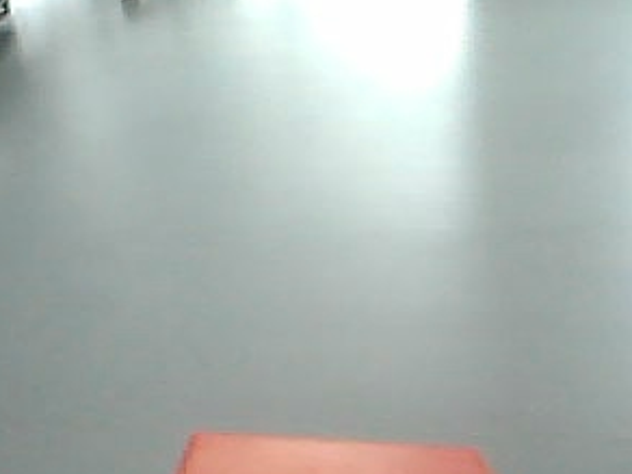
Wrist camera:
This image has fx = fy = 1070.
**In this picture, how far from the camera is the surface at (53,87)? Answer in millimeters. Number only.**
3016

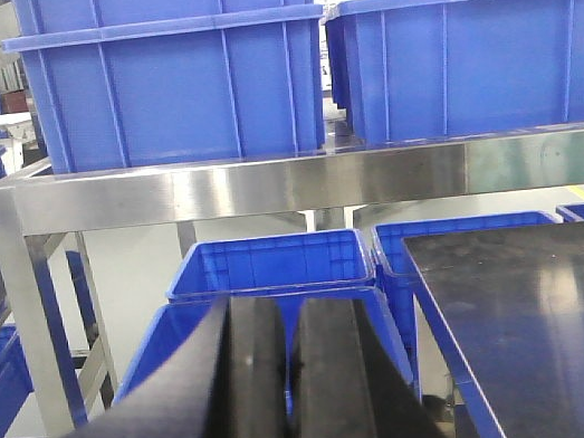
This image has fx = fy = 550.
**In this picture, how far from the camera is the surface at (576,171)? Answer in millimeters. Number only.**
592

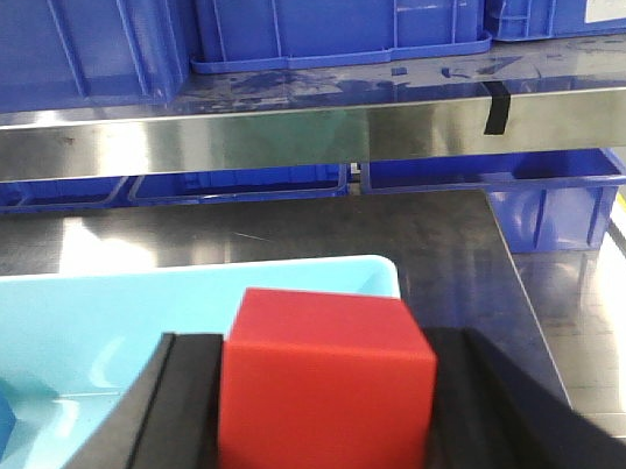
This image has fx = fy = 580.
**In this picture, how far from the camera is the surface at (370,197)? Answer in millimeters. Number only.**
592

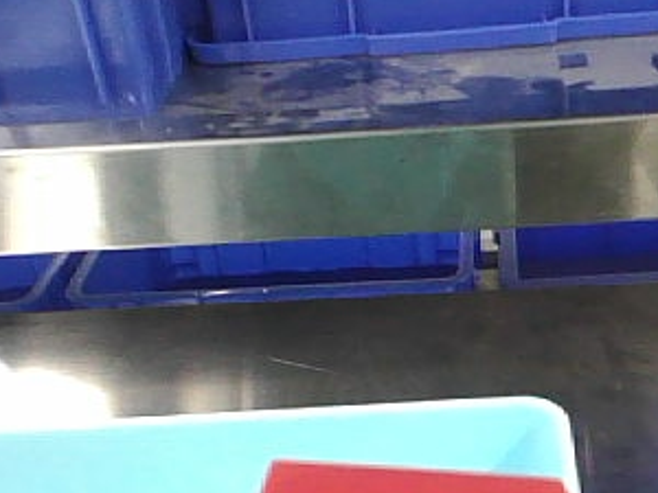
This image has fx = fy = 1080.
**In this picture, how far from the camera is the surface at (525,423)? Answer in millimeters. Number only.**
351

